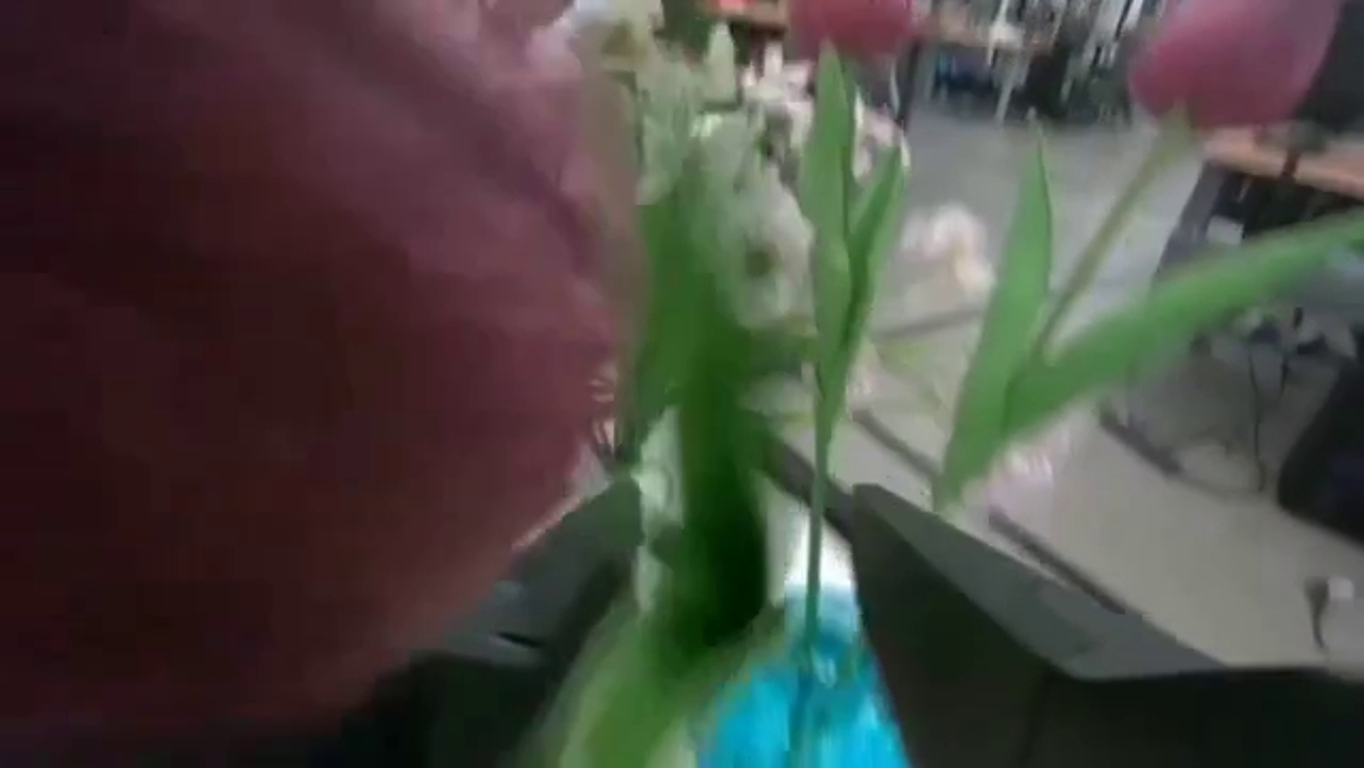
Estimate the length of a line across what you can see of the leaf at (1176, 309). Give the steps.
Real size ≈ 1.5 cm
Endpoints: (1161, 282), (1192, 335)
Size in the image = √((1192 − 1161)² + (335 − 282)²) = 61 px
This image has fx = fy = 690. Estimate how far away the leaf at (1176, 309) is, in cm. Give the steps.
Depth = focal length × real size / size in the image = 690 × 1.5 / 61 = 17.0 cm
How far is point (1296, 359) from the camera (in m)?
2.155
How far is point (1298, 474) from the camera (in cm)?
183.1
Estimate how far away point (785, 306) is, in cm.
18.2
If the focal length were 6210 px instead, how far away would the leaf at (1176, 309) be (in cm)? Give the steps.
Depth = focal length × real size / size in the image = 6210 × 1.5 / 61 = 152.7 cm
